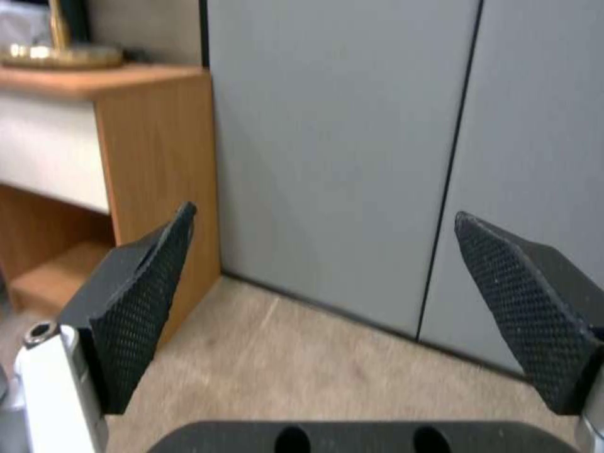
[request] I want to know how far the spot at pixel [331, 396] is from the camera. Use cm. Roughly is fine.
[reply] 61
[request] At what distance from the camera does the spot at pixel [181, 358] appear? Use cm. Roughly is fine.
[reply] 67
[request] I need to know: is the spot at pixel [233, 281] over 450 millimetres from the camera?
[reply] yes
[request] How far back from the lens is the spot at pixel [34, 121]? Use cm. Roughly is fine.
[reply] 51
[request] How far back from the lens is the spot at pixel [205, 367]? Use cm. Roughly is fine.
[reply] 65
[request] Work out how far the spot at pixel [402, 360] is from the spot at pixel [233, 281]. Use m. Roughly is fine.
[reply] 0.47
